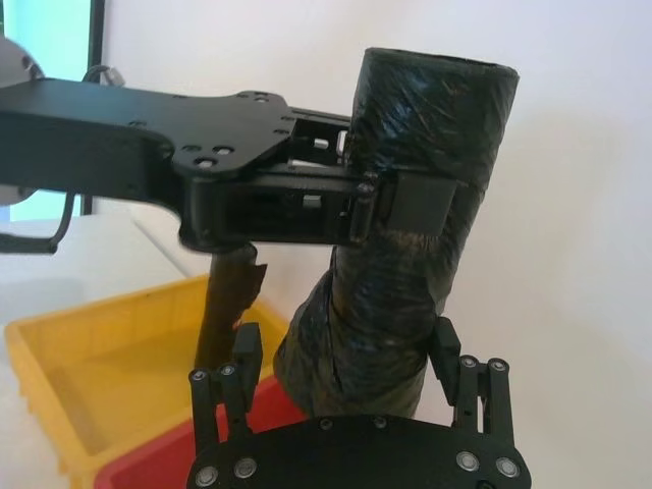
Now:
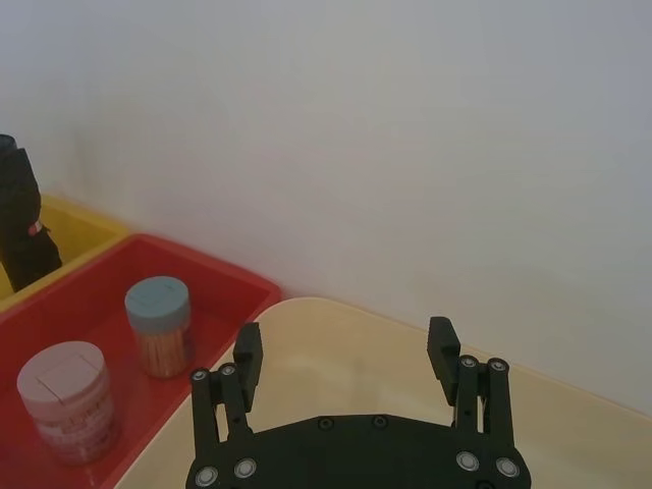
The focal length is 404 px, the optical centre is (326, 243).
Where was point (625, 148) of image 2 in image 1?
out of view
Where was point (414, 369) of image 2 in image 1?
out of view
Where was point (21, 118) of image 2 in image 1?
hidden
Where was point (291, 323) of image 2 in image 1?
out of view
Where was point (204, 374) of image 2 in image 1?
on the gripper
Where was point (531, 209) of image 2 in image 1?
out of view
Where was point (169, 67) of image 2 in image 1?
hidden
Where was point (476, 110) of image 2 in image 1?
out of view
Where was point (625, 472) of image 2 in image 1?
out of view
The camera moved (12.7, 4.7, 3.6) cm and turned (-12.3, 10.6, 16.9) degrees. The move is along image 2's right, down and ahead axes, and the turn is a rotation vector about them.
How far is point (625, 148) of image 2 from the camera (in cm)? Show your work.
Match in image 1: out of view, so can't triangulate
Estimated depth: about 23.4 cm
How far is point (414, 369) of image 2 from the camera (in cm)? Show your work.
Match in image 1: out of view, so can't triangulate
Estimated depth: about 35.4 cm
